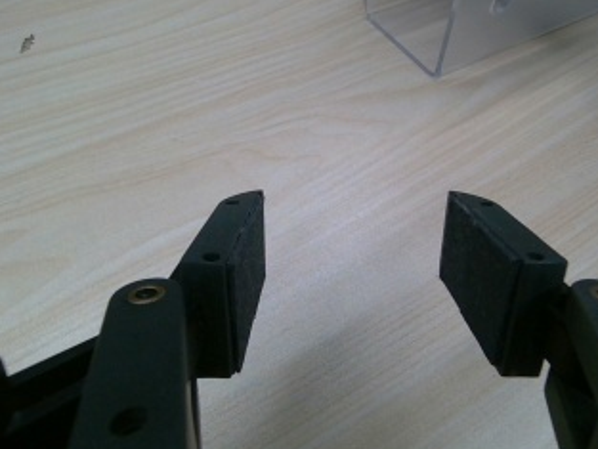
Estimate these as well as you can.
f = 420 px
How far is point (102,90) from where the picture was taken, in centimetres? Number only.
21
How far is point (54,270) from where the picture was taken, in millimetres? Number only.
156
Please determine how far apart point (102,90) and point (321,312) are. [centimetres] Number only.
16
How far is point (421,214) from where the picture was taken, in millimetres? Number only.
160
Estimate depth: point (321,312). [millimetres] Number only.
141
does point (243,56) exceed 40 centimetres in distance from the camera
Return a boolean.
False
